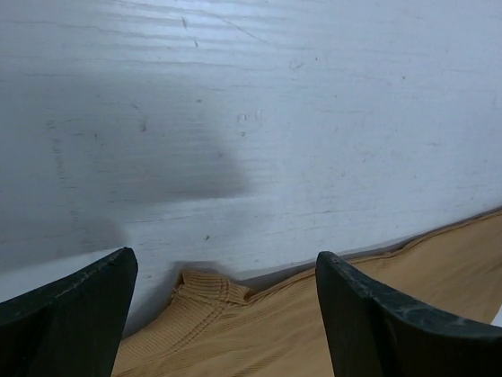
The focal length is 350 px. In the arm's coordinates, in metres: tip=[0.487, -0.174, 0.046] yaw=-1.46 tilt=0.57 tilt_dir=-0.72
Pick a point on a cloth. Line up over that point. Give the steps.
Cloth: at (234, 359)
Going straight down, the gripper lands at: (201, 228)
Offset right in the image ≈ 0.016 m
Offset up in the image ≈ -0.099 m
Image right, in the arm's axes = (cos(yaw), sin(yaw)) = (cos(-1.46), sin(-1.46)) = (0.111, -0.994)
Image up, in the arm's axes = (-sin(yaw), cos(yaw)) = (0.994, 0.111)
Move = offset right × image right + offset up × image up = 0.016 × (0.111, -0.994) + (-0.099) × (0.994, 0.111) = (-0.097, -0.027) m
Goal = tip + move = (0.487, -0.174) + (-0.097, -0.027) = (0.390, -0.201) m
Length of the move = √((-0.097)² + (-0.027)²) = 0.101 m
Lined up before the move (within 0.02 m)? 0.101 ≥ 0.02, so no
